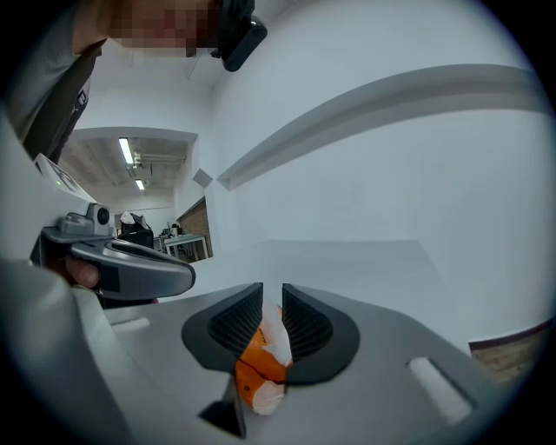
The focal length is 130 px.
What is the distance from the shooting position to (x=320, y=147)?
716 mm

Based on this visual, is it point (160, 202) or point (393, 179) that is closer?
point (393, 179)

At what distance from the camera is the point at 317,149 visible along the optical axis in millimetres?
730

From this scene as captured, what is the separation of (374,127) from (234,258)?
1029 millimetres

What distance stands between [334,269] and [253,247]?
1.990 ft

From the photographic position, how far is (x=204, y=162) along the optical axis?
134.1cm

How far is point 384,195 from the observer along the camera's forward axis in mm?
522

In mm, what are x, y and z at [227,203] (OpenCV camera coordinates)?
(-585, -188, 1503)

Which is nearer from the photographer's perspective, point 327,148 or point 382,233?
point 382,233

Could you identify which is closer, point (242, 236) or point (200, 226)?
point (242, 236)

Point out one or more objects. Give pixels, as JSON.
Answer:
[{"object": "tissue box", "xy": [250, 376]}]

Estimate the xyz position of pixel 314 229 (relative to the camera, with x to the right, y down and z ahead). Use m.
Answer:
(0.249, 0.066, 0.824)

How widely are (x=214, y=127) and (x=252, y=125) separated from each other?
3.009 feet

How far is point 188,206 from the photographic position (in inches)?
116.34

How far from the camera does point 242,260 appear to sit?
2.174ft

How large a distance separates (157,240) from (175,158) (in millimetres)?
4226

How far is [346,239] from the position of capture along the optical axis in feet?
2.248

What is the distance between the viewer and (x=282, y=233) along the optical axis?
1.022m
